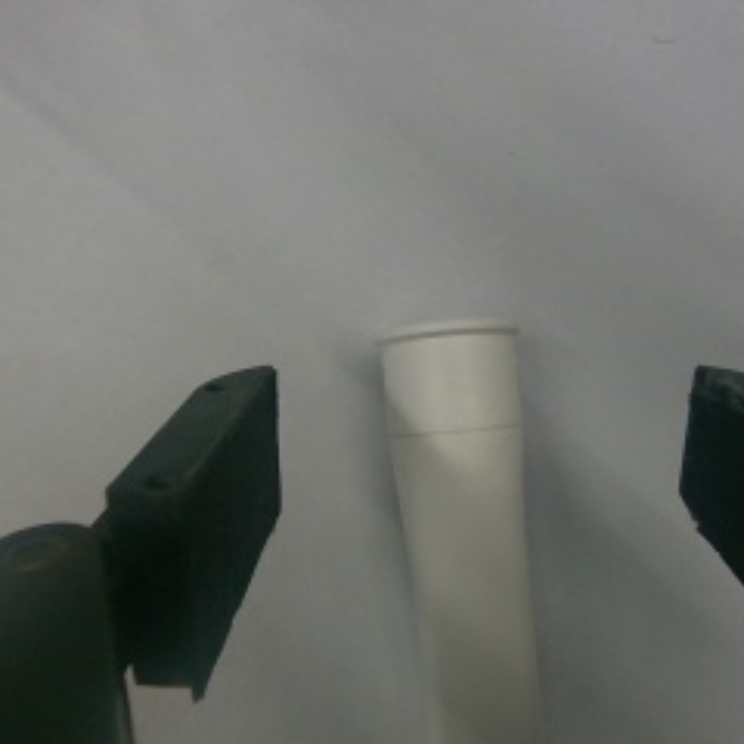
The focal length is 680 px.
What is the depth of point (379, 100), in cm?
14.1
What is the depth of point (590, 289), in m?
0.137
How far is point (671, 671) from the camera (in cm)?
13.1
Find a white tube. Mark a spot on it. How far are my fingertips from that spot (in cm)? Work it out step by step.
Where the fingertips would meet: pixel (473, 410), depth ≈ 11.2 cm
White tube: pixel (463, 513), depth ≈ 11.2 cm
Ahead = object depth − fingertip depth = 11.2 − 11.2 = 0.0 cm
Right of the fingertips ≈ -0.2 cm
Down from the fingertips ≈ 1.7 cm
Straight-line distance = √(ahead² + right² + down²) = √(0.0² + (-0.2)² + 1.7²) = 1.7 cm
